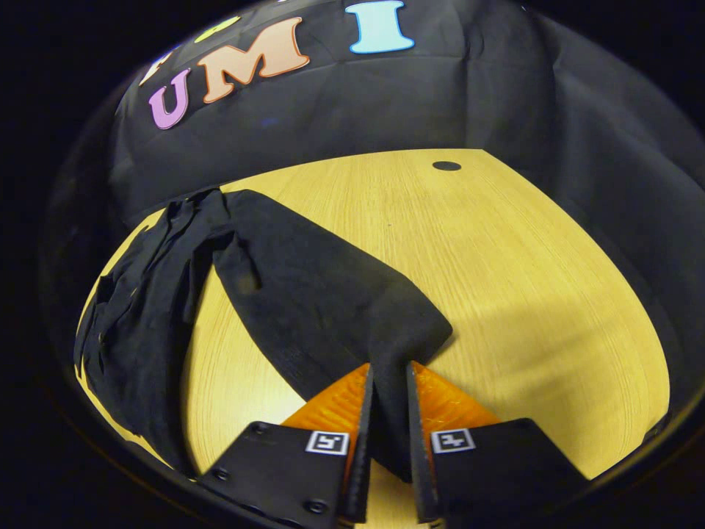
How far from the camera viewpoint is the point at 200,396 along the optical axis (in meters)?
0.149

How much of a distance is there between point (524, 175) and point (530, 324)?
0.611 metres

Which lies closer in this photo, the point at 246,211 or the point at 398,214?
the point at 398,214

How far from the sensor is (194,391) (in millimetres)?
153

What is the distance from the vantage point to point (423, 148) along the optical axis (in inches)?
21.39

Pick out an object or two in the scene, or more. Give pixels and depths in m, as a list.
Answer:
- pale yellow wood-grain table [508, 279]: 0.181 m

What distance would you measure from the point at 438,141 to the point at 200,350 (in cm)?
66.9

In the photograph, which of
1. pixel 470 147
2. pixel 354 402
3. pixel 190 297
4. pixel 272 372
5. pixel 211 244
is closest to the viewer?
pixel 354 402

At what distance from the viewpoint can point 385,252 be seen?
0.237 metres

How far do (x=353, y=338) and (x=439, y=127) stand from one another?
60.4cm

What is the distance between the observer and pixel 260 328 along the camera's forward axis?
7.28 inches

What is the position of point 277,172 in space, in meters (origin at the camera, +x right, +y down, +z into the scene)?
(-0.185, -0.254, 0.530)

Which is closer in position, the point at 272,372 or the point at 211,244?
the point at 272,372

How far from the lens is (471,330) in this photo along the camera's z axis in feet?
0.508

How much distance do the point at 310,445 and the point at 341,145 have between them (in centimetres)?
68.3

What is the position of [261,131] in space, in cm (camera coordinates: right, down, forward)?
(-28.1, -45.0, 57.8)

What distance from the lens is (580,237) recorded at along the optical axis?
20.0 centimetres

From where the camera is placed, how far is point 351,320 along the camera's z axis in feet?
0.570
